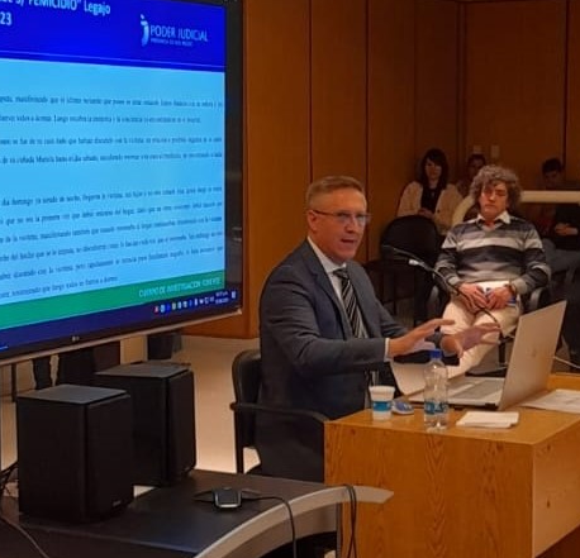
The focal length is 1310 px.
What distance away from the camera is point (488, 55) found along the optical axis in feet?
40.1

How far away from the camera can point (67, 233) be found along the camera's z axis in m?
2.21

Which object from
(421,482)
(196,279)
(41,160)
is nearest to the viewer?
(41,160)

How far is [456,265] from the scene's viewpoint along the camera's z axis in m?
6.86

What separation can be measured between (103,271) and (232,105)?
0.49 metres

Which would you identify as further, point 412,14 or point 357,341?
point 412,14

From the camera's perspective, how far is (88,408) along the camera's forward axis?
7.05 ft

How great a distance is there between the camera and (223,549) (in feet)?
6.69

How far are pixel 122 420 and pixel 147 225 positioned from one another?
14.6 inches

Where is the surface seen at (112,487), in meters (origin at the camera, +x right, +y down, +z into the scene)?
(-0.30, 0.35, 2.19)

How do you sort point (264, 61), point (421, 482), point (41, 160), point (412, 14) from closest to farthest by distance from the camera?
point (41, 160)
point (421, 482)
point (264, 61)
point (412, 14)

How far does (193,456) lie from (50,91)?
2.45 feet

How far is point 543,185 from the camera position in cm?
1173

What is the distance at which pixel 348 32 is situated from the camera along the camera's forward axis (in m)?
10.2

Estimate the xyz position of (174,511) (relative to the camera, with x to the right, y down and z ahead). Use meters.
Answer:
(-0.20, 0.40, 2.25)

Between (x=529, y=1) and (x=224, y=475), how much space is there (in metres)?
10.2

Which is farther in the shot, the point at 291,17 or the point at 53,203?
the point at 291,17

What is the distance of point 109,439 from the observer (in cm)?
219

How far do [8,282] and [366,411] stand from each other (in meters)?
1.66

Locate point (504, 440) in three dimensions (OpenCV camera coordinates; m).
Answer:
(0.54, 0.40, 3.27)

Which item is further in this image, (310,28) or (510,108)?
(510,108)

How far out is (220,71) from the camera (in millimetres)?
2549

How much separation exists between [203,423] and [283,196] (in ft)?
10.5
